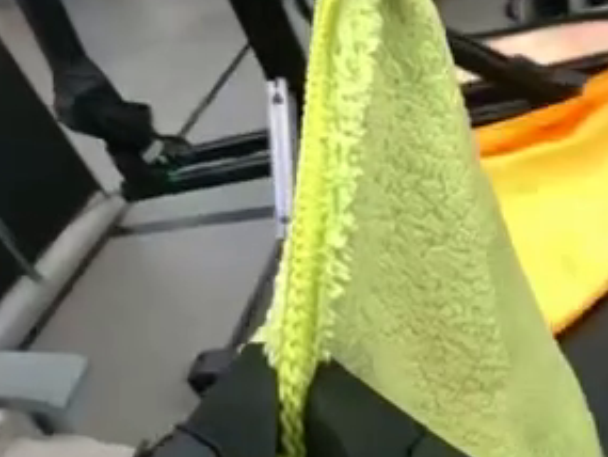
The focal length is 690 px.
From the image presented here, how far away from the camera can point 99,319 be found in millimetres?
2005

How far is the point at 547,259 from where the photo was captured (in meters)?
0.45

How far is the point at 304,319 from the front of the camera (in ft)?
0.31

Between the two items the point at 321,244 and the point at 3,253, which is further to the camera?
the point at 3,253

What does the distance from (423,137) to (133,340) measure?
1.83 m

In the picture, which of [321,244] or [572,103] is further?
[572,103]

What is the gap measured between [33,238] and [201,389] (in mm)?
2020

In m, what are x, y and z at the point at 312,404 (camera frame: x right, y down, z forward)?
(0.001, 0.021, 0.083)

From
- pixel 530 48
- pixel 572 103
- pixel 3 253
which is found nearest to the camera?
pixel 572 103

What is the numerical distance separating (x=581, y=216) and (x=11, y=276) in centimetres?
212.6

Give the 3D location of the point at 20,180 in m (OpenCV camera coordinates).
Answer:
(-0.985, -0.167, 2.282)

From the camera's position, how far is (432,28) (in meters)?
0.15

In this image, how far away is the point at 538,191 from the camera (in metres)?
0.50

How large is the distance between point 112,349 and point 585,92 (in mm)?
1608

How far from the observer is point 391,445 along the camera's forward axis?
7.1 cm

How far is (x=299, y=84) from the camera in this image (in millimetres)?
668

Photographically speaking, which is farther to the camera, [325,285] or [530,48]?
[530,48]

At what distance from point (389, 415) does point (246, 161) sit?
0.65 m

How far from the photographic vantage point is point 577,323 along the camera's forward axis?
0.42m

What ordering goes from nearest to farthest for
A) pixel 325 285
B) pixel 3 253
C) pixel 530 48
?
pixel 325 285, pixel 530 48, pixel 3 253

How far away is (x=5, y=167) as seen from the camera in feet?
7.33

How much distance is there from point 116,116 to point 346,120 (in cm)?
70.9

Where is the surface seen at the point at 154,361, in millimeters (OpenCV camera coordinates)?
(-396, 353, 1770)
